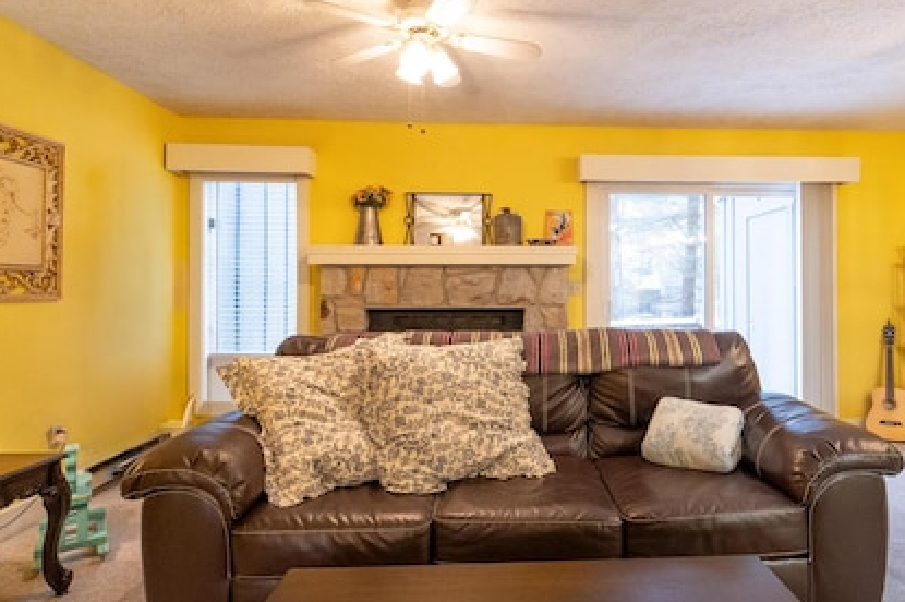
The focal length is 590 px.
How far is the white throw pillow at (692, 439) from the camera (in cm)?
207.2
